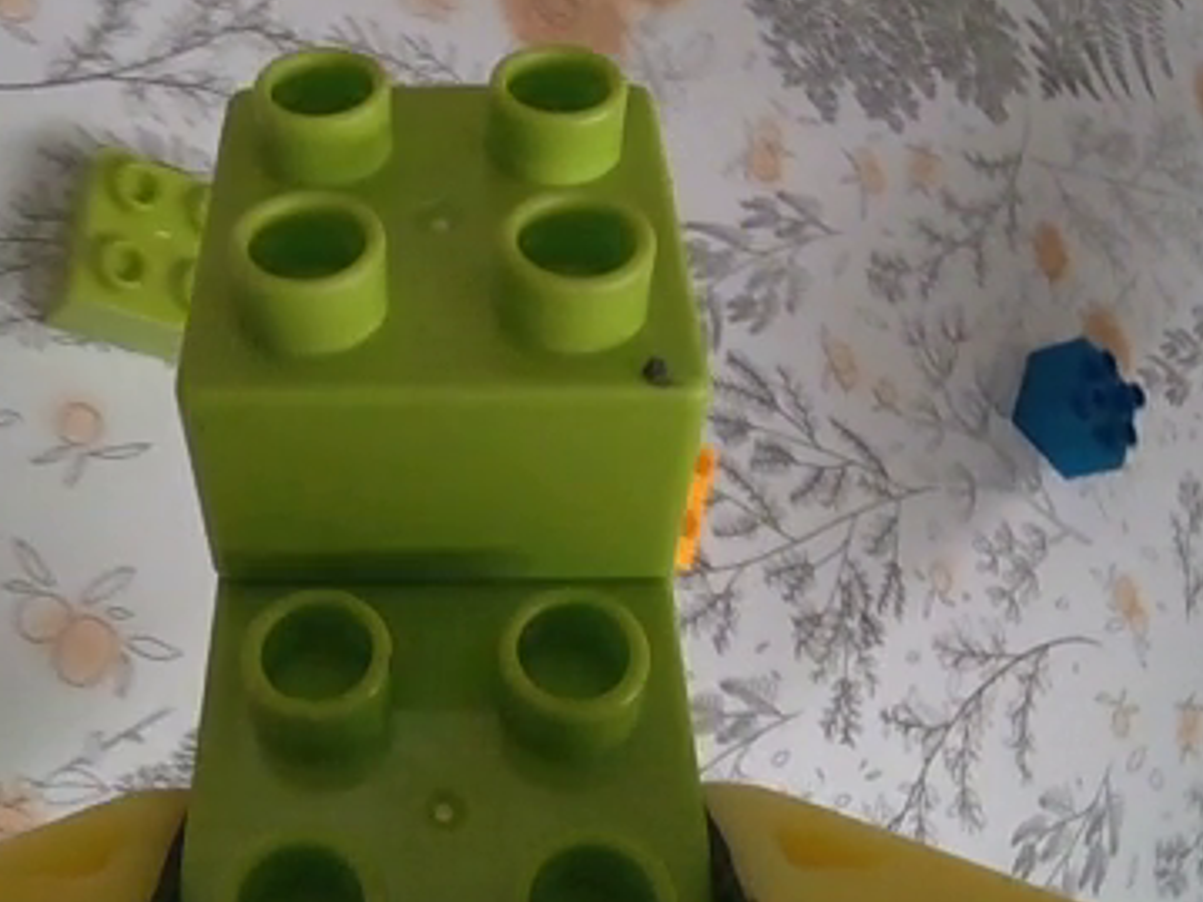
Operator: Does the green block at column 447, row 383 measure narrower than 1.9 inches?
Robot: Yes.
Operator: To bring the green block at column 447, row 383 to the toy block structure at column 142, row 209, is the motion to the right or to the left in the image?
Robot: Left.
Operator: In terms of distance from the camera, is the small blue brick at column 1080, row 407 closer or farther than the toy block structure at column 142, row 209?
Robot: Farther.
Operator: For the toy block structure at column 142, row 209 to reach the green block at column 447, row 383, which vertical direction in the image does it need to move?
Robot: Down.
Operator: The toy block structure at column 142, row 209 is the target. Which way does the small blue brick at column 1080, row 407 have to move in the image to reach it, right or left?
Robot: Left.
